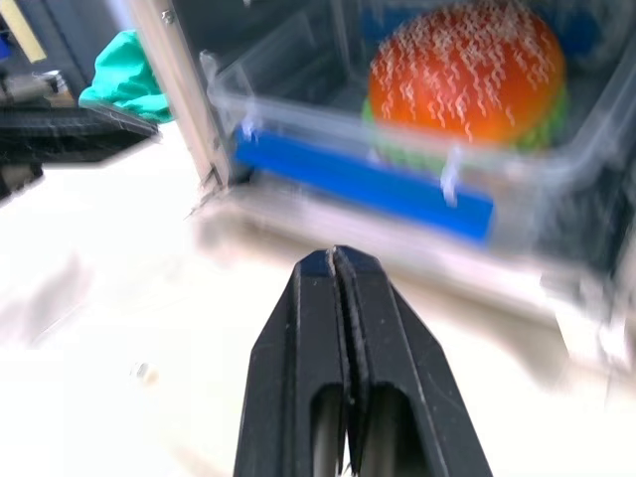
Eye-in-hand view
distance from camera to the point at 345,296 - 73mm
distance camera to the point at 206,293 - 258mm
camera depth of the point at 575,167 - 143mm
